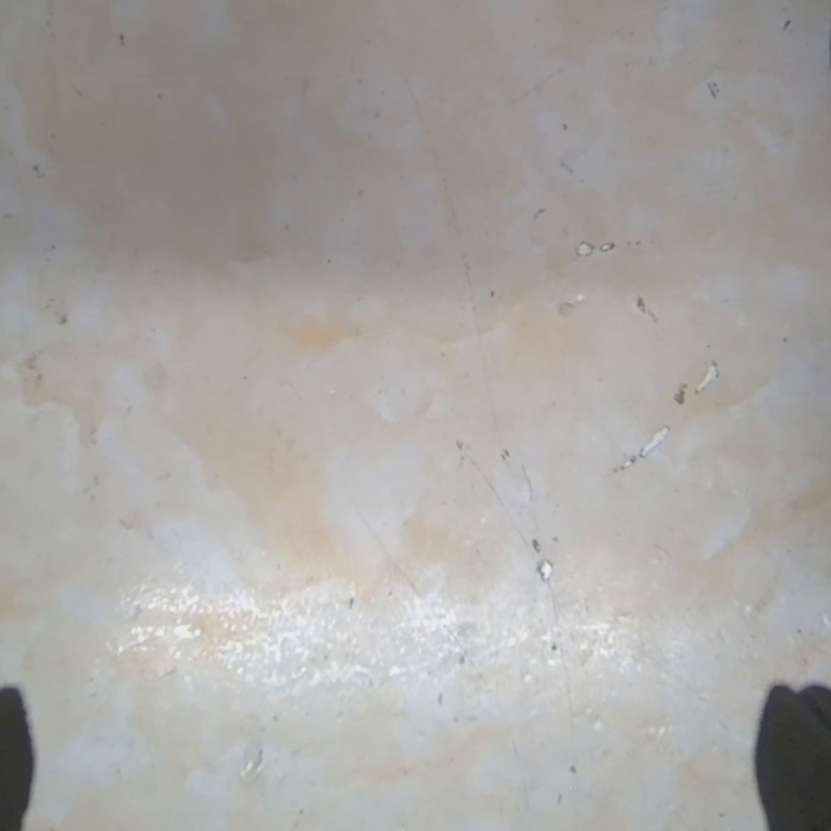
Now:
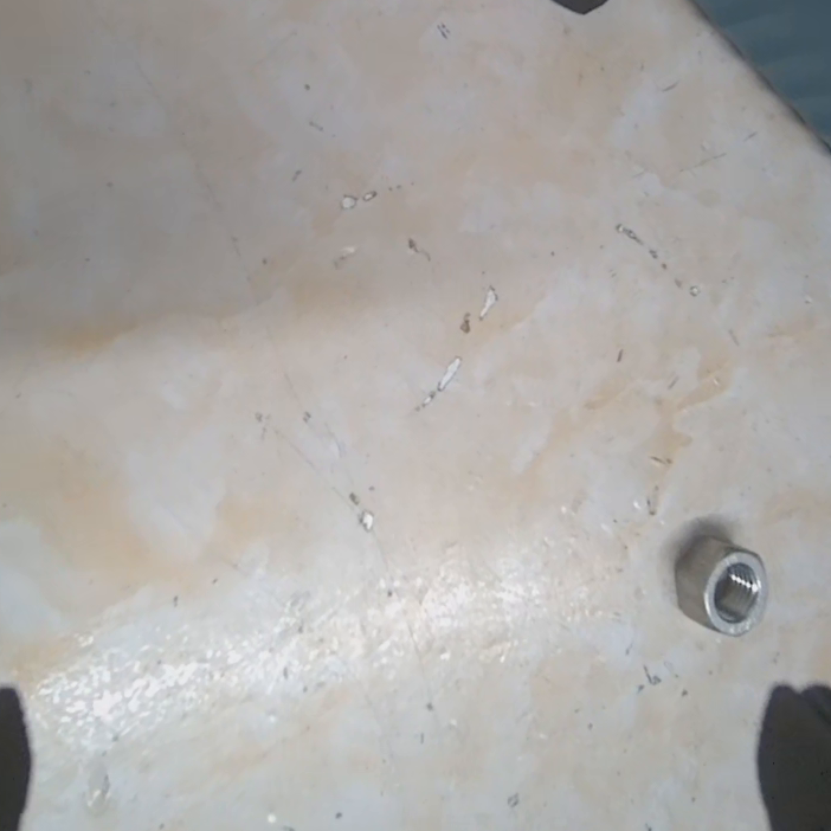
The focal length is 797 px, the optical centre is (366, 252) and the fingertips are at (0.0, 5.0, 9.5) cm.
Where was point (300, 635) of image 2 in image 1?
[460, 665]
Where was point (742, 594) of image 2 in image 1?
out of view
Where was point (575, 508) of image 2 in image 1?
[759, 608]
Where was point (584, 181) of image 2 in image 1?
out of view
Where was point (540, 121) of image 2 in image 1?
[798, 199]
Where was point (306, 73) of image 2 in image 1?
[566, 113]
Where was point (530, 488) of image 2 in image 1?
[716, 576]
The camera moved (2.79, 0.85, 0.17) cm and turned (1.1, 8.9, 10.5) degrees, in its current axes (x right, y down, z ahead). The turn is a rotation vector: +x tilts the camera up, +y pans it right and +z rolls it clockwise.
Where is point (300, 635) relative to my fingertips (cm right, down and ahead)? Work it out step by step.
In image 1: (460, 665)
Lens distortion: small
Without the rotation = (460, 665) rotated by (-1.1, -8.9, -10.5) degrees = (411, 666)
Disparity in x = 411 − 300 = 111 px
Pixels from centre = 411 − 366 = 45 px
Depth = (focal length × move right − pixels from centre × move ahead) ÷ disparity = (797 × 2.79 − 45 × 0.17) ÷ 111 = (2223.63 − 7.65) ÷ 111 = 2215.98 ÷ 111 = 20.0 cm
Right of the camera ≈ -1.7 cm
Down from the camera ≈ 8.9 cm
From the fingertips = (right, down, depth) − fingertips = (-1.7, 8.9, 20.0) − (0.0, 5.0, 9.5) = (-1.7, 3.9, 10.5) cm
Between the fingers? no
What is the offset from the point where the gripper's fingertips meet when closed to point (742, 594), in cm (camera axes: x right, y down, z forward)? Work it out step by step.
In image 1: out of view, so can't triangulate
Estimated depth ≈ 23.7 cm
Right of the camera ≈ 11.1 cm
Down from the camera ≈ 9.5 cm
From the fingertips = (right, down, depth) − fingertips = (11.1, 9.5, 23.7) − (0.0, 5.0, 9.5) = (11.1, 4.5, 14.2) cm
Between the fingers? no
